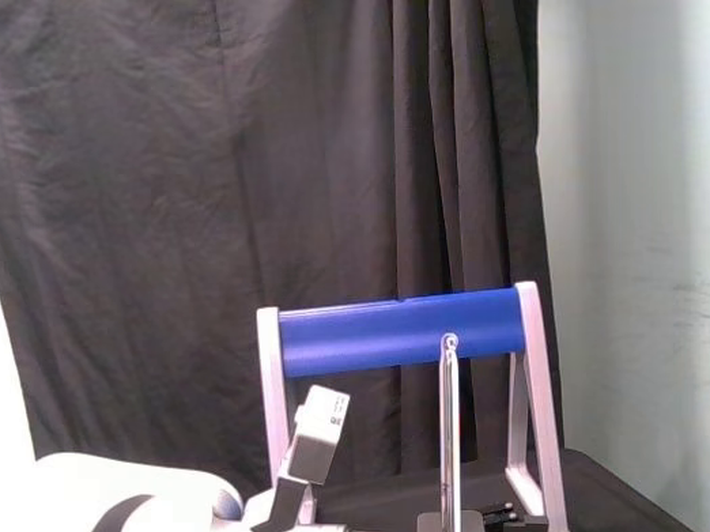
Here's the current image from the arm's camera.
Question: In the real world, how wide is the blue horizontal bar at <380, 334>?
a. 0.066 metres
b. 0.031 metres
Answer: a

